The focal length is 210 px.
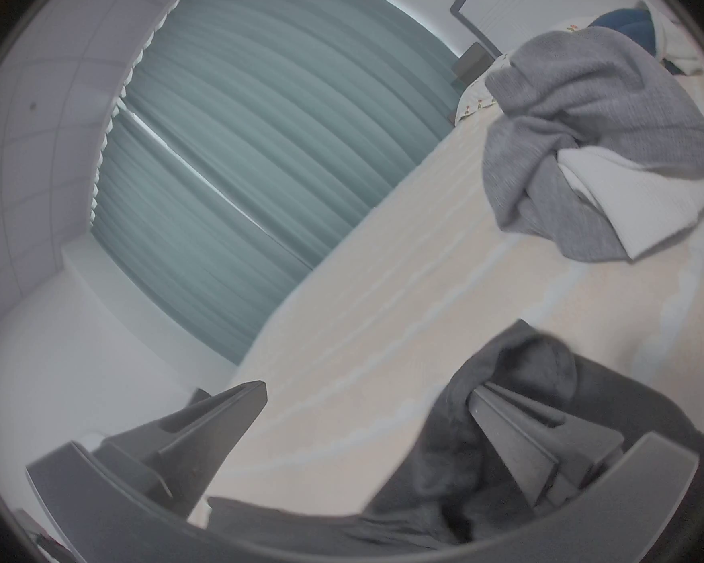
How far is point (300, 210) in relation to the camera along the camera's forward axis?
129.2 centimetres

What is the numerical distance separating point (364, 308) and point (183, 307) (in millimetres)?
2225

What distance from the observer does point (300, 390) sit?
0.980 feet

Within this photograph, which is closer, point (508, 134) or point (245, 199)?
point (508, 134)

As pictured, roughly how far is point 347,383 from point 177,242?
6.382 feet

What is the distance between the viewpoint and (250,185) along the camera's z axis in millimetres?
1231

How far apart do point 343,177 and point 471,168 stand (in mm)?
978

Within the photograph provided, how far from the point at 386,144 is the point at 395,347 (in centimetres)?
125.3

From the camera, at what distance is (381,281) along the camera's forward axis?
34.5cm

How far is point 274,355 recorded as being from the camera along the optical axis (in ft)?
1.894

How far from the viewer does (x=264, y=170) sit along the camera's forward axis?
1.185 metres

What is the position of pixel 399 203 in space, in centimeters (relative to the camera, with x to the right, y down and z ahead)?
(15.0, -24.5, 62.4)

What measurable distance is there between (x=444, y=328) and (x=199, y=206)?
176.1 cm

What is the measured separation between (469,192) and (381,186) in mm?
993

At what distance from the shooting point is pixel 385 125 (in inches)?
41.02

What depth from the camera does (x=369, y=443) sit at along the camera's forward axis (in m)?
0.143

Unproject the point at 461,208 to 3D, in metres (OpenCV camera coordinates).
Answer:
(0.168, -0.112, 0.288)

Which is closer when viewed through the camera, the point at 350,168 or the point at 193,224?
the point at 350,168

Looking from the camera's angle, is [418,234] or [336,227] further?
[336,227]

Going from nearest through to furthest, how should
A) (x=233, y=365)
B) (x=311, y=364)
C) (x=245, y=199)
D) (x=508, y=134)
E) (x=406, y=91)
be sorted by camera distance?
1. (x=508, y=134)
2. (x=311, y=364)
3. (x=406, y=91)
4. (x=245, y=199)
5. (x=233, y=365)

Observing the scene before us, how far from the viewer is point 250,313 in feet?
5.638

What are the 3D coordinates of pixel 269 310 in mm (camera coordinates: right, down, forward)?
(-696, 244, 1678)

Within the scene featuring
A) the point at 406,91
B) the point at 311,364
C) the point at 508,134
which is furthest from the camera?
the point at 406,91
